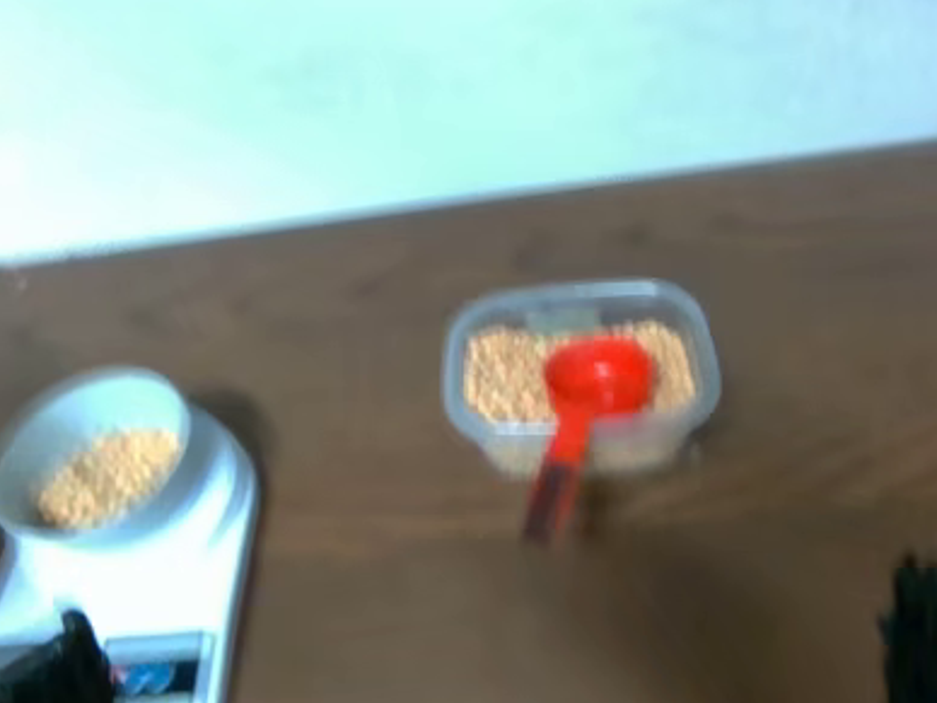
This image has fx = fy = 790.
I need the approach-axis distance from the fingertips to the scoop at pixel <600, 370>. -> 36 cm
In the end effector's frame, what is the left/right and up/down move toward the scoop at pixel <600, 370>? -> 7 cm to the right, then 12 cm down
